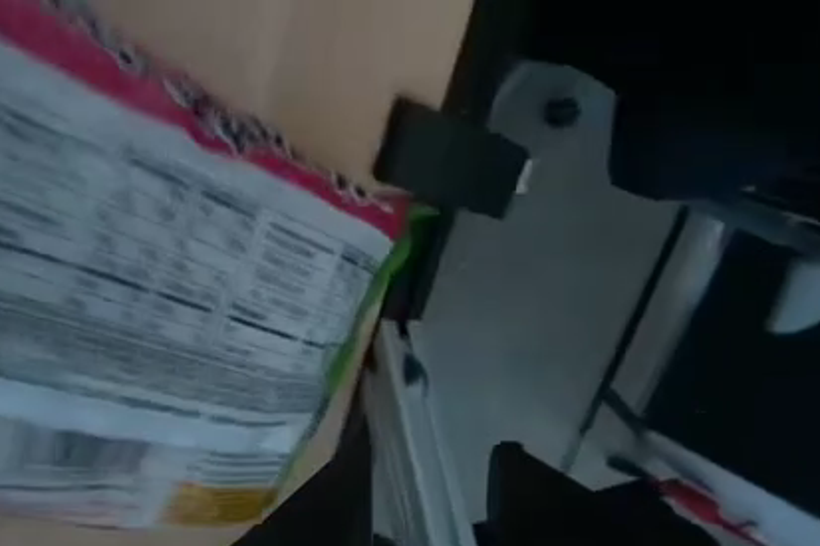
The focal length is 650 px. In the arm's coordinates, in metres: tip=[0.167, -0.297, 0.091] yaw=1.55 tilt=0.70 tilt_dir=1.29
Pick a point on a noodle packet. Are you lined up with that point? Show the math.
Noodle packet: at (38, 338)
Going straight down, the gripper lands at: (223, 322)
Error right in the image ≈ -0.041 m
Error up in the image ≈ 0.007 m, ignoring height (the point only appears below the landing spot because of the viewpoint)
Image right, in the arm's axes = (cos(yaw), sin(yaw)) = (cos(1.55), sin(1.55)) = (0.021, 1.000)
Image up, in the arm's axes = (-sin(yaw), cos(yaw)) = (-1.000, 0.021)
Move = error right * image right + error up * image up = -0.041 * (0.021, 1.000) + 0.007 * (-1.000, 0.021) = (-0.008, -0.041) m
New position = tip + move = (0.167, -0.297) + (-0.008, -0.041) = (0.159, -0.338) m
Length of the move = sqrt((-0.008)^2 + (-0.041)^2) = 0.042 m
Lined up (within 0.02 m)? 0.042 >= 0.02, so no
